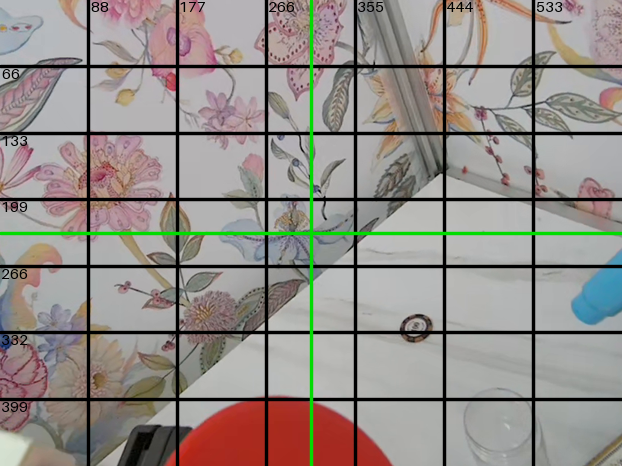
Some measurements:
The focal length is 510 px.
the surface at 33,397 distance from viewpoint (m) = 0.70
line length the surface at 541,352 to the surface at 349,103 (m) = 0.44
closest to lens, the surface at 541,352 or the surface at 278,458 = surface at 278,458
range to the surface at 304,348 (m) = 0.71
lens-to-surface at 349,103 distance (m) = 0.81
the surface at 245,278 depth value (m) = 0.82
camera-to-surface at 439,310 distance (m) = 0.66
